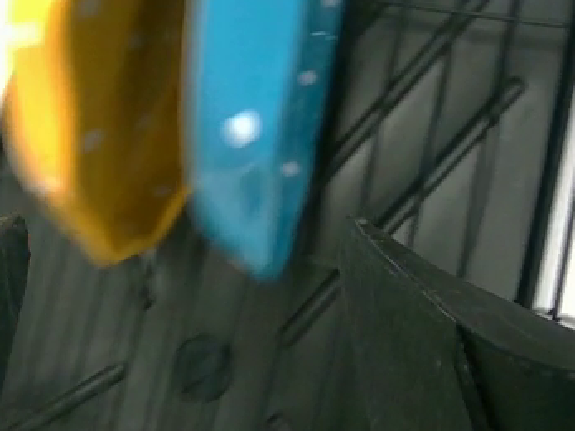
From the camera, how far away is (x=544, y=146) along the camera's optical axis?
339 mm

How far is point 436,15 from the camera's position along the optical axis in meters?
0.347

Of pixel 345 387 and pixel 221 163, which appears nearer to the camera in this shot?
pixel 221 163

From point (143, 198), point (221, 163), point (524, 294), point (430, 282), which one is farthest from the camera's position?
point (524, 294)

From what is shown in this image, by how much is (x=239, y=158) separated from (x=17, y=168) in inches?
10.18

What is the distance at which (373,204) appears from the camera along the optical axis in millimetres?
349

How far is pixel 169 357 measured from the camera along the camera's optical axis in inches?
14.15

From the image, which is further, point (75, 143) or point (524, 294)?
point (524, 294)

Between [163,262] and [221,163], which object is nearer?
[221,163]

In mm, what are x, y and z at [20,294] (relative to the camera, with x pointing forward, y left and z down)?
(142, 60, 18)

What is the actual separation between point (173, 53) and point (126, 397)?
0.197 m

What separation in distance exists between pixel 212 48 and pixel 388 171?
0.208m

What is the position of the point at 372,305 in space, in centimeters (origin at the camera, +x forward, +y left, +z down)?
(12.6, -1.5, 1.7)

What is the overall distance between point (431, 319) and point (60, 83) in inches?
4.53

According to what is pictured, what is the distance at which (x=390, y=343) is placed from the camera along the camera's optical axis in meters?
0.114

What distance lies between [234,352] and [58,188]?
19.4 cm

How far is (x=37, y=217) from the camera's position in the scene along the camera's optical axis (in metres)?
0.372

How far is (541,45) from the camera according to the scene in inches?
13.34

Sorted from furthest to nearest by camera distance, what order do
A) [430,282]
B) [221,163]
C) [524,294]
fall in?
[524,294]
[221,163]
[430,282]

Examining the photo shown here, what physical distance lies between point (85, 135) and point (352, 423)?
0.220m

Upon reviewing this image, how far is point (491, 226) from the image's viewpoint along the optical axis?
340 mm

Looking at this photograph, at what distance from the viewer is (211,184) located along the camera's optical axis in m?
0.177

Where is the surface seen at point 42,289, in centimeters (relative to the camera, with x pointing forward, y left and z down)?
(36.9, 14.3, 4.3)
